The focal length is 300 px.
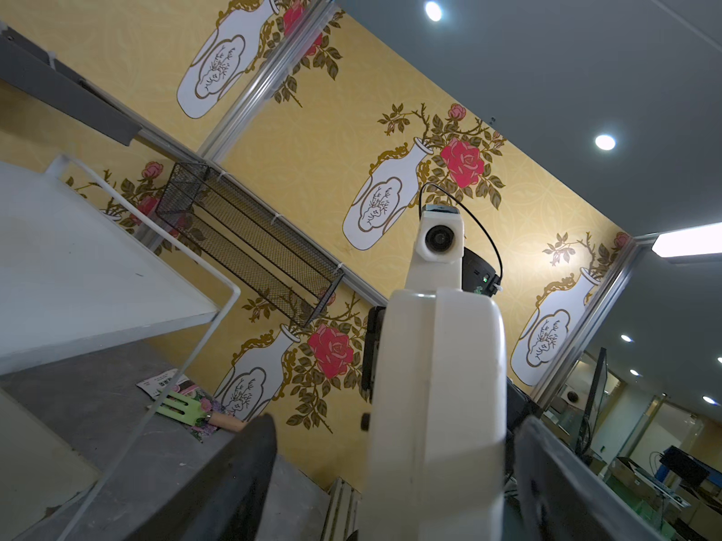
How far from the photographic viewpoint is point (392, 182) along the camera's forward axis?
822 mm

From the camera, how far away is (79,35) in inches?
19.25

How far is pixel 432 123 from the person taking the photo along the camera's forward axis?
2.707 ft

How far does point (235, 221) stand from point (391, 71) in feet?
1.908

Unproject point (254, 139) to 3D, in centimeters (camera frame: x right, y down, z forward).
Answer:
(-28.6, -33.7, 84.9)

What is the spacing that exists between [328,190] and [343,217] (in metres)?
0.081

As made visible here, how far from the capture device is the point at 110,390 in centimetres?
59.3

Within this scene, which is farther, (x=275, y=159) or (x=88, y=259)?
(x=275, y=159)

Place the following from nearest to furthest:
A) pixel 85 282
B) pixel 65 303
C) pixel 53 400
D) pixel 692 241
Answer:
pixel 65 303 < pixel 85 282 < pixel 53 400 < pixel 692 241

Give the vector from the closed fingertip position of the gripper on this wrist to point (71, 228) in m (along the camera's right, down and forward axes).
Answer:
(-0.225, -0.078, 0.152)

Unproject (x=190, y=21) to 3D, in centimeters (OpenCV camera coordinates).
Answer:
(-32.6, -45.0, 60.4)

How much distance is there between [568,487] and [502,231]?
0.815 meters

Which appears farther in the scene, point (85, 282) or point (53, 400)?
point (53, 400)

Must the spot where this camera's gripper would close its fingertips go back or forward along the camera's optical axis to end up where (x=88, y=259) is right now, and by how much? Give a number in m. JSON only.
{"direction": "forward", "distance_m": 0.133}

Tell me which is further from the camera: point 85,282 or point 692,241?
point 692,241

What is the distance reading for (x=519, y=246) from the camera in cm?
78.7

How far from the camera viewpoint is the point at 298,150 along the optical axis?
841mm

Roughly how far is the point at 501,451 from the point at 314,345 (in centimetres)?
74.9

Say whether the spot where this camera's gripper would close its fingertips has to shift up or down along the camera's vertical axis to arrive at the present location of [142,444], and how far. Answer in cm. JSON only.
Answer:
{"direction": "down", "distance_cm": 22.1}

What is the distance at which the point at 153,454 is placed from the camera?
542 mm

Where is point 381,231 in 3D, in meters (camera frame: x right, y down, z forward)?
(0.061, -0.100, 0.816)

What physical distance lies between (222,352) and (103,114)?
55.8 centimetres

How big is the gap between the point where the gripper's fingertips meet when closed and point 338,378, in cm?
73.9

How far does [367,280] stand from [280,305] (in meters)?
0.235

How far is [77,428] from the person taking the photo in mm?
503

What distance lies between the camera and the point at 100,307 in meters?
0.195

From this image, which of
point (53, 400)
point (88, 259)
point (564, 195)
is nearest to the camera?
point (88, 259)
